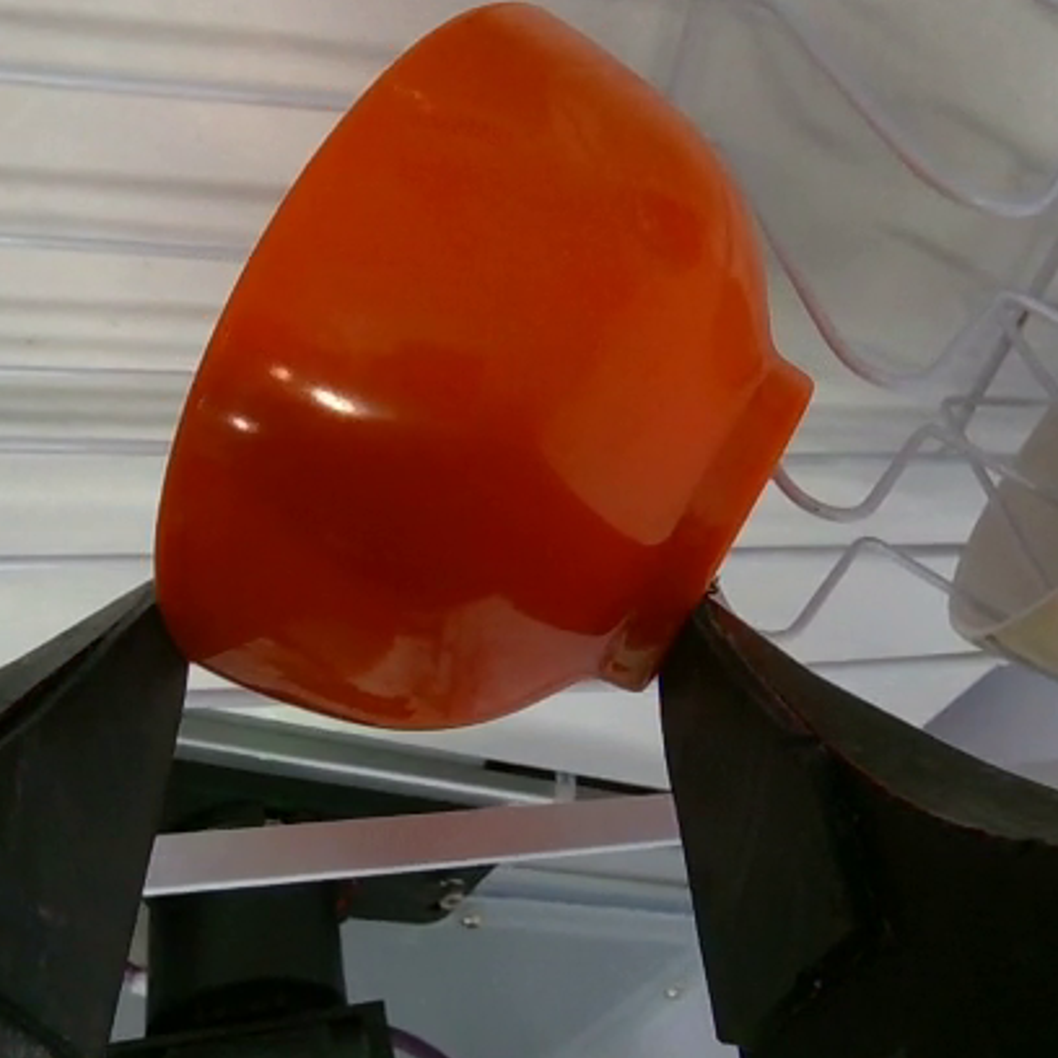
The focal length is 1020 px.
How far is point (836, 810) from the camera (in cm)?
8.0
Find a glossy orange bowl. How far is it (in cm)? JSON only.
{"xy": [496, 405], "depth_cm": 10.9}
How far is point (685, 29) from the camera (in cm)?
20.8
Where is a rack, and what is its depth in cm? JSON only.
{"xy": [958, 382], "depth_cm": 28.6}
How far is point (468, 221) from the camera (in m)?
0.11
